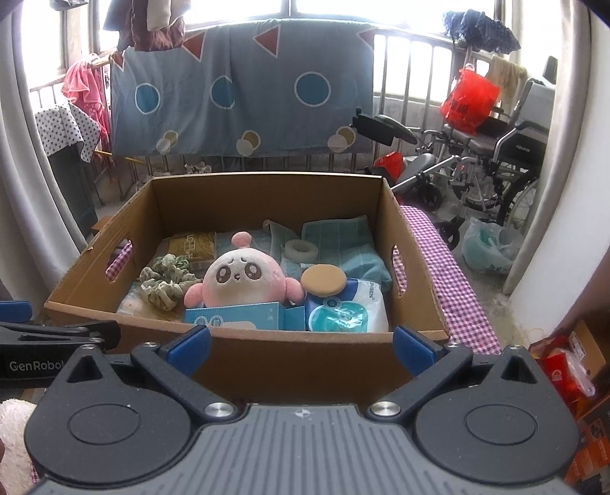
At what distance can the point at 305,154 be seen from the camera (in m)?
1.64

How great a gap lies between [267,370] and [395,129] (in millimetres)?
1139

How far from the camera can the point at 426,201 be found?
1408 millimetres

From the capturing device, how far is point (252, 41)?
118.7 centimetres

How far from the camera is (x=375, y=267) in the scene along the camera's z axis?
34.1cm

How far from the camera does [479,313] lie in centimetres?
33.5

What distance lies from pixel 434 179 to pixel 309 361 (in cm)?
146.8

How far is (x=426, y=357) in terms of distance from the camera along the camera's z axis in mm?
100

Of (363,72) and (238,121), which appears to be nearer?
(363,72)

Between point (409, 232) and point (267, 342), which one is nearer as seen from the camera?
point (267, 342)

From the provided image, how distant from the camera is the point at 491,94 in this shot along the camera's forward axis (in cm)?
89.7

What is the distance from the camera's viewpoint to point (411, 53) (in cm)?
121.6

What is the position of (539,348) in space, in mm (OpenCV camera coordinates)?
(783, 298, 673)

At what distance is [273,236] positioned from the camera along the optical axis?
40.0 centimetres

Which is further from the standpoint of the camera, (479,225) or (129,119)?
(129,119)

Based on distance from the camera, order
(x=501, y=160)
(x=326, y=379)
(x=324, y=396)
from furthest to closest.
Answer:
1. (x=501, y=160)
2. (x=324, y=396)
3. (x=326, y=379)

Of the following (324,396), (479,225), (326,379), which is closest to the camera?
(326,379)

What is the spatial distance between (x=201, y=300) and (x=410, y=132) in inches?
43.99

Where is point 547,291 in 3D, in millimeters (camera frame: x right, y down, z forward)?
(805, 107, 685)

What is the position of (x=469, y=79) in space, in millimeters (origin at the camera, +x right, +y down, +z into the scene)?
(706, -769, 891)

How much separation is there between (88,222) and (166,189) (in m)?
1.22

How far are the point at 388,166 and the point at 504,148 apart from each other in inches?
23.25

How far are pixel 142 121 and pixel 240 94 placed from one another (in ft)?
2.18
